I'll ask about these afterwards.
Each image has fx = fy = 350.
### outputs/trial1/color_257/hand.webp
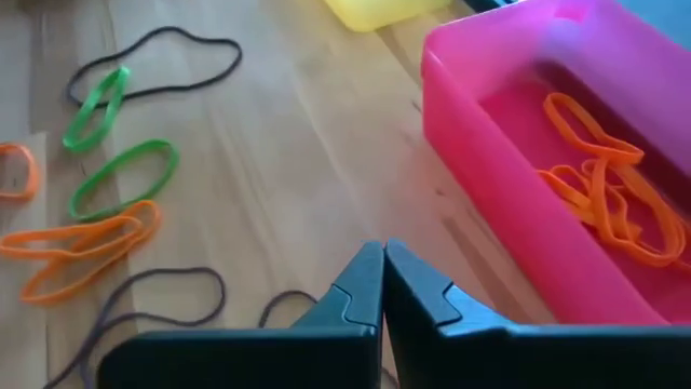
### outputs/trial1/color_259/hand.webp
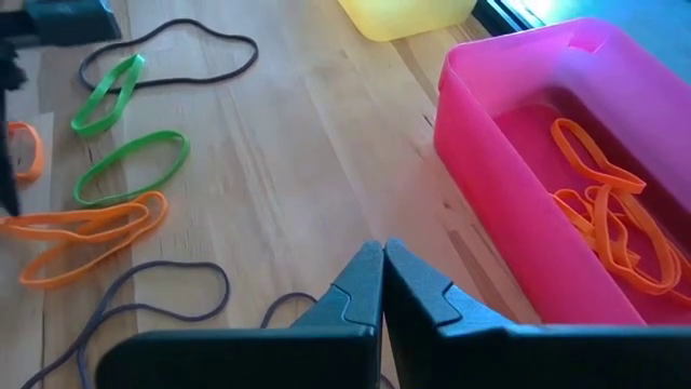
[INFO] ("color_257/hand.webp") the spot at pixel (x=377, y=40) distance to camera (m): 0.297
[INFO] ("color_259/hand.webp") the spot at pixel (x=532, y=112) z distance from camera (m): 0.268
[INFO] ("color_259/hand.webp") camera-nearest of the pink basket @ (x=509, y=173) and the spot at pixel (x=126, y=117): pink basket @ (x=509, y=173)
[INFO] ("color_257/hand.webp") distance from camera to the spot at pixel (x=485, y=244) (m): 0.204
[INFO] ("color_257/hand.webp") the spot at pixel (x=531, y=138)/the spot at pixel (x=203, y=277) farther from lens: spot at pixel (x=531, y=138)
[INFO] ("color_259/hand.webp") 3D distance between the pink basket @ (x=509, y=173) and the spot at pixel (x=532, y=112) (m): 0.124
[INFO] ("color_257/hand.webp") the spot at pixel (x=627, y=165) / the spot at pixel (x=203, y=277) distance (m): 0.261
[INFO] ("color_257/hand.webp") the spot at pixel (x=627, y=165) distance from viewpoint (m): 0.214
